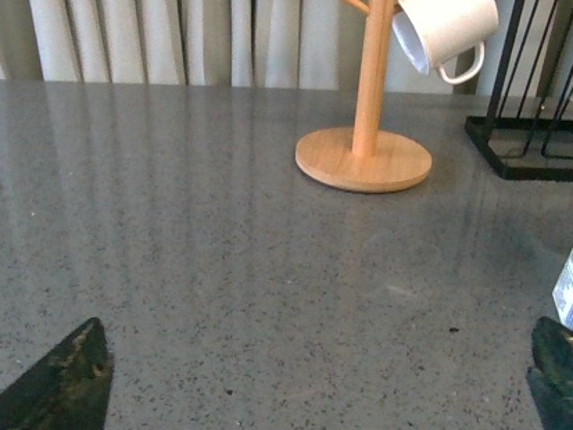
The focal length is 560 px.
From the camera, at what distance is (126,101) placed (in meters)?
0.66

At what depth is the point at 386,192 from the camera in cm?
48.9

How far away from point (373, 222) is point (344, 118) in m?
0.24

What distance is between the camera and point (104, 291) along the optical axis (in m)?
0.35

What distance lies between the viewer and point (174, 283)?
1.174 ft

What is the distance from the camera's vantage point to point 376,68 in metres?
0.48

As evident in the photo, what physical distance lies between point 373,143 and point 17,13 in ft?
1.63

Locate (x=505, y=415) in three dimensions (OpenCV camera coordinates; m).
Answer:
(0.110, 0.101, 0.283)

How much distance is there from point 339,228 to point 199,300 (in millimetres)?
137

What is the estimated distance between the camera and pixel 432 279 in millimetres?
382

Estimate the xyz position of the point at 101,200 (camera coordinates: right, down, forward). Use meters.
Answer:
(-0.151, -0.012, 0.447)

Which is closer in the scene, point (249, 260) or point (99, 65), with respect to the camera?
point (249, 260)

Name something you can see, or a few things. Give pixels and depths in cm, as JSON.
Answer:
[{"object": "small white cup", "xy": [447, 20], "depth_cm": 44.6}]

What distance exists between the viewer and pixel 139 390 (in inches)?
10.97

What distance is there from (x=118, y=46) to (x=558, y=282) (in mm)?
573

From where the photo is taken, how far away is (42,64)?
0.71 meters

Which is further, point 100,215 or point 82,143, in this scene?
point 82,143

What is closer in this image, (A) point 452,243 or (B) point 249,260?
(B) point 249,260
